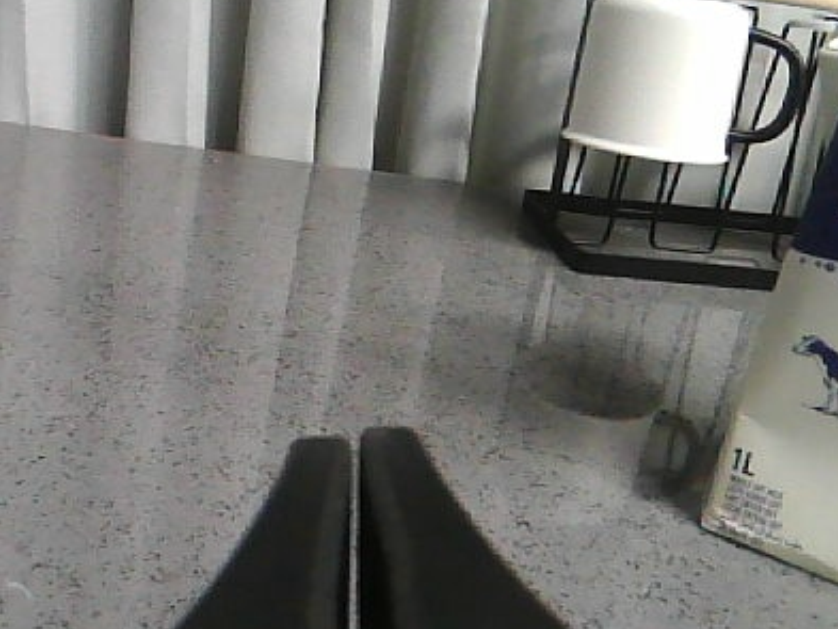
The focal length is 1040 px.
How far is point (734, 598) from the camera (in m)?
0.337
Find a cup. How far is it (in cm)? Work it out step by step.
Location: (659, 79)
Edges: (672, 163), (703, 0)
Span in the image = sqrt((703 - 672)^2 + (163 - 0)^2) = 166 px
Real span: about 9.0 cm
Depth = focal length * real span / span in the image = 1040 * 9.0 / 166 = 56.4 cm
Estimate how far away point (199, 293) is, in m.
0.512
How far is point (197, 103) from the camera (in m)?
0.767
